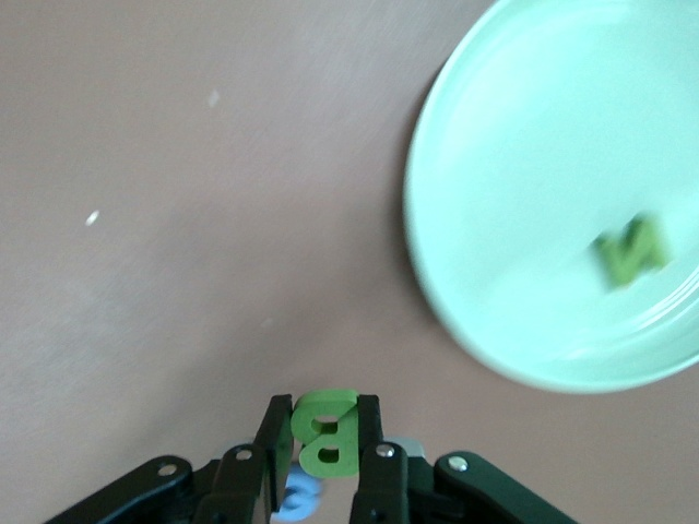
Input: Is it the case that the spot at (596, 488) is closer to the camera than the spot at (475, 461)? Return a boolean.
Output: False
Input: distance camera the spot at (301, 289)
(Unit: meters) No need to be exact. Answer in a sentence.
Output: It's about 0.22 m away.
Input: For this image, determine the depth of the spot at (381, 210). (Unit: meters) No need to be exact. Tell me briefly.
Output: Approximately 0.21 m.
Input: In terms of distance to the camera, which is greater: the spot at (114, 78) or the spot at (381, 383)? Answer in a sentence.
Output: That would be the spot at (381, 383).
Input: Tell me the distance from the camera to the spot at (662, 215). (Unit: meters) No need to be exact. Answer in a sentence.
Output: The depth is 0.21 m.
Input: How much distance lies between the spot at (301, 289) and the spot at (381, 210), point to point, in meters? No need to be exact. Tell me briefly.
Output: Roughly 0.06 m in a straight line.
Input: Say how far the spot at (381, 383) is from the spot at (475, 461). (Unit: meters) No need to be exact. Answer in a sentence.
Output: That's roughly 0.12 m.
